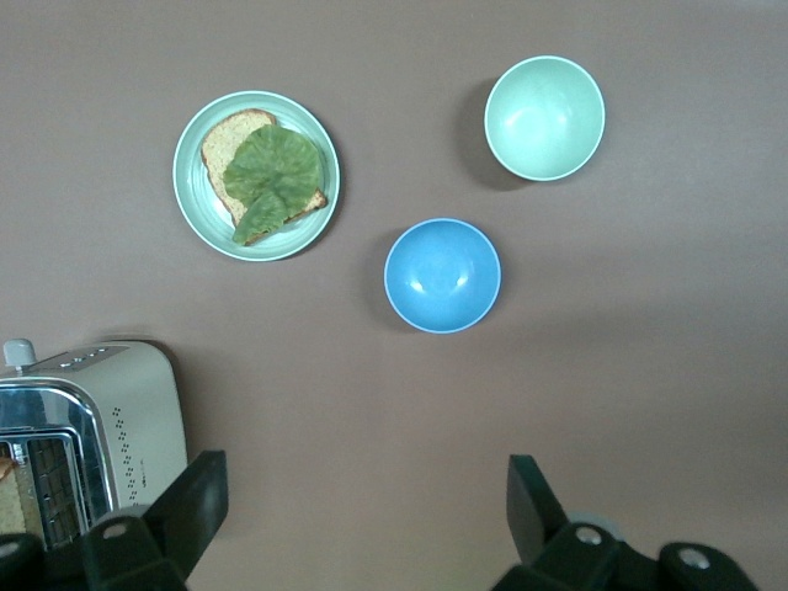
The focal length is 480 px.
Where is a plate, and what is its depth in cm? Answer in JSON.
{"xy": [197, 202], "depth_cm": 58.2}
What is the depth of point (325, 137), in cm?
56.1
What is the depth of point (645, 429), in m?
0.640
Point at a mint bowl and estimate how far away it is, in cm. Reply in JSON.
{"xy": [543, 120], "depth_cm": 57.5}
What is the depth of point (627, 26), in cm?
56.8
